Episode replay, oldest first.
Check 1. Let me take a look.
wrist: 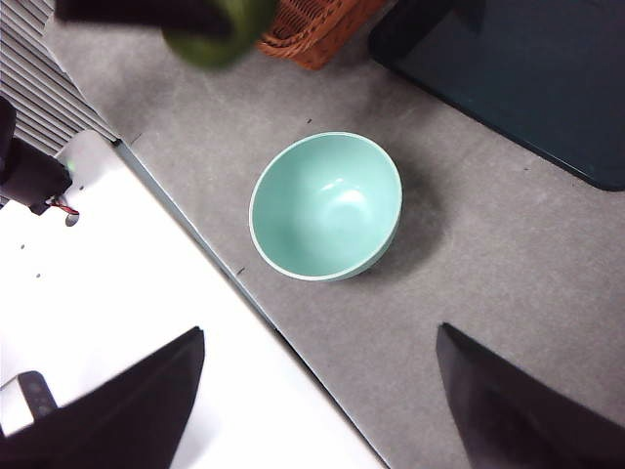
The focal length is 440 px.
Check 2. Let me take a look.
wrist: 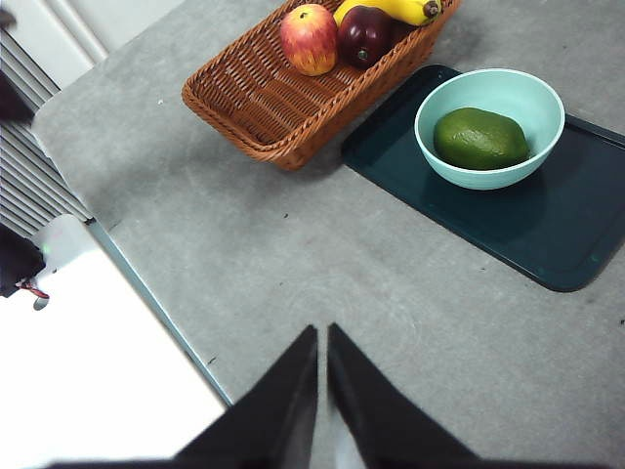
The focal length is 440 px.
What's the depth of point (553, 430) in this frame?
30.1 cm

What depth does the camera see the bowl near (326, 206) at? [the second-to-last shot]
38.0 cm

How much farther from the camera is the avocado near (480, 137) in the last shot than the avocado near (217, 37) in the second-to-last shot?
16.8 cm

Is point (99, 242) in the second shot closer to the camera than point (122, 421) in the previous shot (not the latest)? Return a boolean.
False

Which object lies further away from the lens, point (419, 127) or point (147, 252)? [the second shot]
Point (147, 252)

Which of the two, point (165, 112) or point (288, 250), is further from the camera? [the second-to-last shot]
Point (165, 112)

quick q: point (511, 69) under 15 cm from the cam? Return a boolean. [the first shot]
False

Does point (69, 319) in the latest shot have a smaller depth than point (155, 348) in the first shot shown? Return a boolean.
False

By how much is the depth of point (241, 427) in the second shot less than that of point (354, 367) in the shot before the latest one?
25.9 cm

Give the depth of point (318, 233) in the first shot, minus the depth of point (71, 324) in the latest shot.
-8.0 cm

